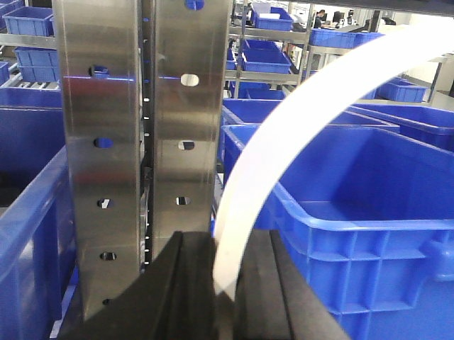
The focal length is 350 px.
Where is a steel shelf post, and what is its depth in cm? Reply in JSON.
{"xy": [106, 142], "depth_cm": 24.4}
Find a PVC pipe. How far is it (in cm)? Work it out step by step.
Location: (312, 99)
Opposite edges: (217, 245), (412, 26)
Apparent span = √((412 − 217)² + (245 − 26)²) = 293 px
Physical span ≈ 7.3 cm
Distance = focal length × physical span ÷ apparent span = 350 × 7.3 ÷ 293 = 8.7 cm
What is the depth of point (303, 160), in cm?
67.7
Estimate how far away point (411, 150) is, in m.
0.58
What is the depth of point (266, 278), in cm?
8.4
